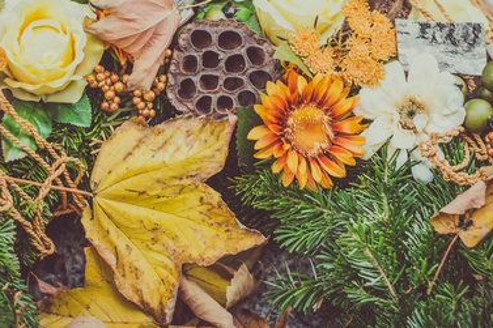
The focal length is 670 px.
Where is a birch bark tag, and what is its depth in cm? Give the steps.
Position in the image: (443, 45)
Edges: (396, 34), (485, 54)
Apparent size = sqrt((485 - 396)^2 + (54 - 34)^2) = 91 px
Real size ≈ 7.2 cm
Depth = focal length * real size / apparent size = 670 * 7.2 / 91 = 53.0 cm
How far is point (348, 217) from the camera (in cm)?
48.8
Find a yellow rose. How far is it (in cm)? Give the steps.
Position in the image: (45, 47)
Edges: (16, 1), (77, 99)
Apparent size = sqrt((77 - 16)^2 + (99 - 1)^2) = 115 px
Real size ≈ 8.3 cm
Depth = focal length * real size / apparent size = 670 * 8.3 / 115 = 48.4 cm
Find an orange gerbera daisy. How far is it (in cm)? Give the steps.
Position in the image: (309, 130)
Edges: (288, 77), (331, 186)
Apparent size = sqrt((331 - 288)^2 + (186 - 77)^2) = 117 px
Real size ≈ 8.6 cm
Depth = focal length * real size / apparent size = 670 * 8.6 / 117 = 49.2 cm
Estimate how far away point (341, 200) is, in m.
0.489
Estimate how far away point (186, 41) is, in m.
0.510
